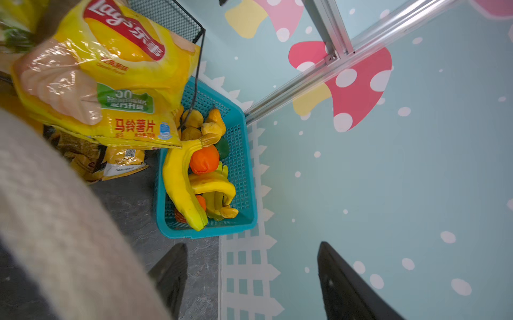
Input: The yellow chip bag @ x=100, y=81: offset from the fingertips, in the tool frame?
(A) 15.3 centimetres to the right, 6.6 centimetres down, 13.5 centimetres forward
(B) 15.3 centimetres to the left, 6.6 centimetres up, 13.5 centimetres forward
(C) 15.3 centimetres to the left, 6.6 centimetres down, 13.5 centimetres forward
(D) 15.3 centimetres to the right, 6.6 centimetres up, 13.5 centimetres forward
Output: (B)
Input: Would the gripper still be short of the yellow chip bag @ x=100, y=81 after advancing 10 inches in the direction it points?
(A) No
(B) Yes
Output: (A)
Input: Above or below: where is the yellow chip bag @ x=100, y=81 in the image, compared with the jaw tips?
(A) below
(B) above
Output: (B)
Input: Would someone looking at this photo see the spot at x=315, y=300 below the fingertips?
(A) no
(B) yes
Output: (B)
